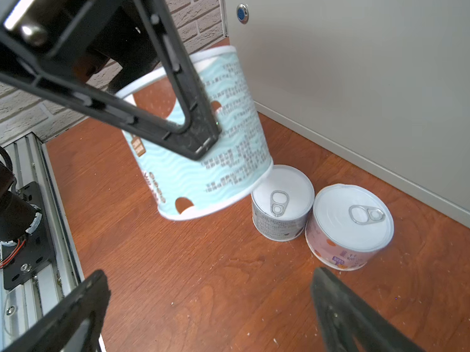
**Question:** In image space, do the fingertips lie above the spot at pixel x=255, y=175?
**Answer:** No.

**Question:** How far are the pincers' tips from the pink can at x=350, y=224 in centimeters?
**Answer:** Around 20.0 cm, I'd say.

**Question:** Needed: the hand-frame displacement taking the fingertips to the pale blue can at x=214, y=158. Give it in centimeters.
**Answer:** Shift 0.3 cm to the right, 4.6 cm up and 2.2 cm forward.

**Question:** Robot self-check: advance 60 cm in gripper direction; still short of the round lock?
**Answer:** No

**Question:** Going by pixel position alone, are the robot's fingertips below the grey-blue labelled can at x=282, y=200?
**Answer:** Yes.

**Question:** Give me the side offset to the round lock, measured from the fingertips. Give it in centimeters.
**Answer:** That's 6.0 cm to the right.

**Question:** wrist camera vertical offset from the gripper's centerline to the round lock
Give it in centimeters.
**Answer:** 13.2 cm up relative to the gripper axis.

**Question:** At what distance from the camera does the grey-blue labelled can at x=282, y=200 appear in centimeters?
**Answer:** Somewhere near 25.5 cm.

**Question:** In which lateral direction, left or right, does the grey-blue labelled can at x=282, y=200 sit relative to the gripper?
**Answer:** My answer: right.

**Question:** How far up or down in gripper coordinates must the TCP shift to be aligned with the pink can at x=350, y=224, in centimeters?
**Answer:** In the gripper frame, the vertical correction needed to align with the pink can at x=350, y=224 is 7.1 cm down.

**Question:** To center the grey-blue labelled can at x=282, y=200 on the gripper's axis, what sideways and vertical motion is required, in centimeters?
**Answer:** In gripper coordinates, pointing the fingers straight at the grey-blue labelled can at x=282, y=200 calls for a shift of 9.1 cm to the right and 6.9 cm down.

